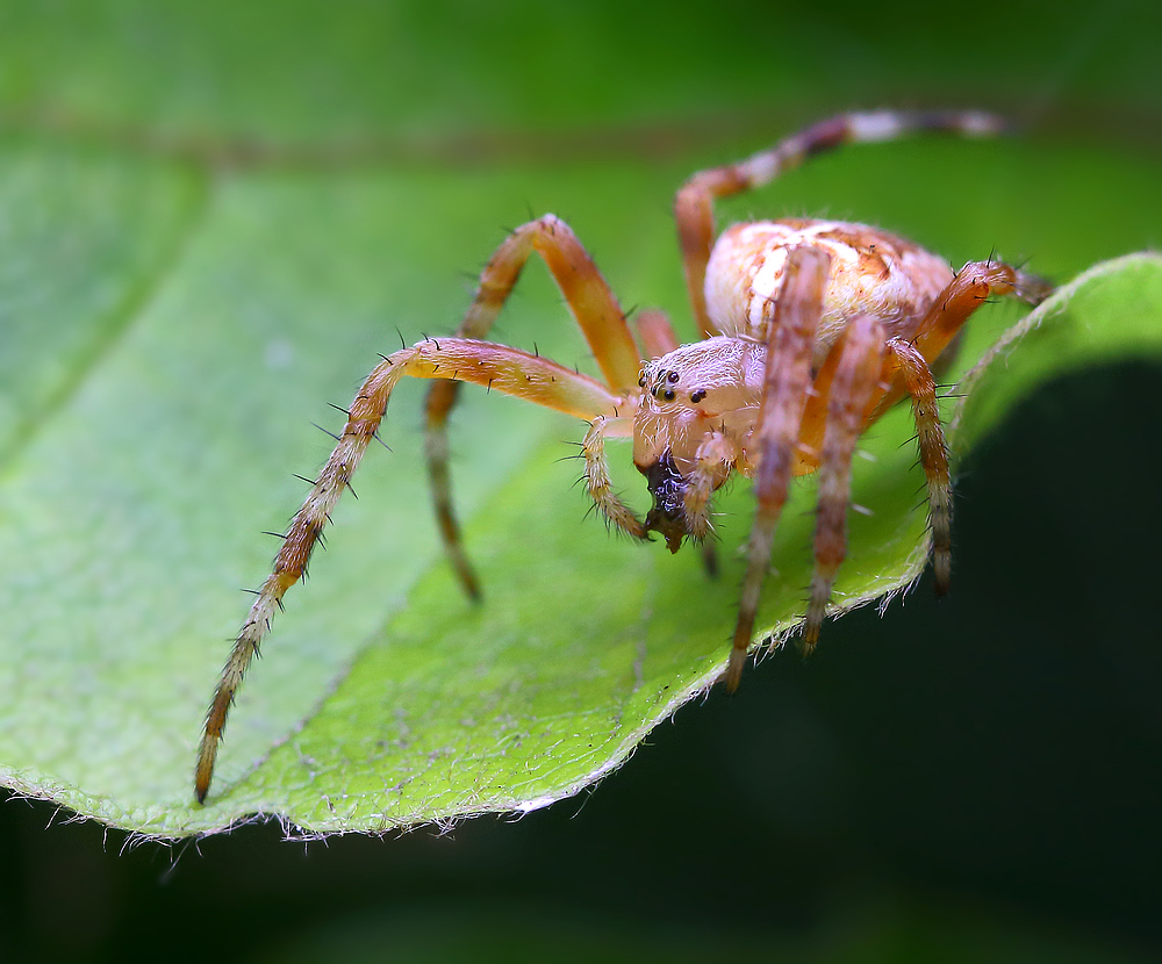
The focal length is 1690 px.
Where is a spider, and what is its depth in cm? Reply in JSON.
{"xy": [701, 396], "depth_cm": 3.9}
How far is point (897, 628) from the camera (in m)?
0.043
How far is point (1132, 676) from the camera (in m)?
0.042
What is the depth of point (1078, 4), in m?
0.051
